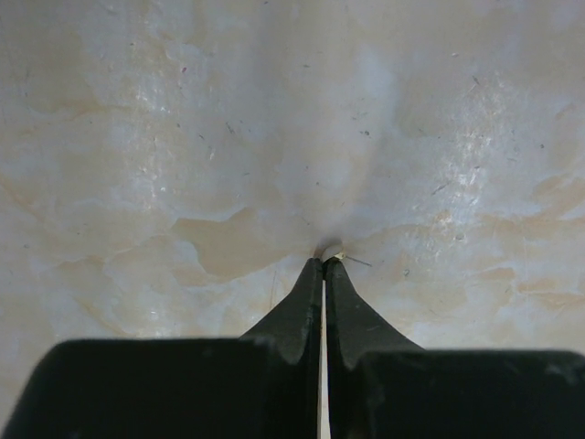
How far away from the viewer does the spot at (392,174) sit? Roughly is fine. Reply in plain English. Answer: About 135 mm from the camera.
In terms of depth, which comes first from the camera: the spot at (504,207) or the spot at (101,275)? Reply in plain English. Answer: That's the spot at (504,207).
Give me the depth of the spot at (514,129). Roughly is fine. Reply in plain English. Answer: Maybe 125 mm.
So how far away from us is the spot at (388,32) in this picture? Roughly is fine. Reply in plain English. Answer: Looks like 116 mm.
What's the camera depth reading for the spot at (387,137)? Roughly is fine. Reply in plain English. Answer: Approximately 130 mm.
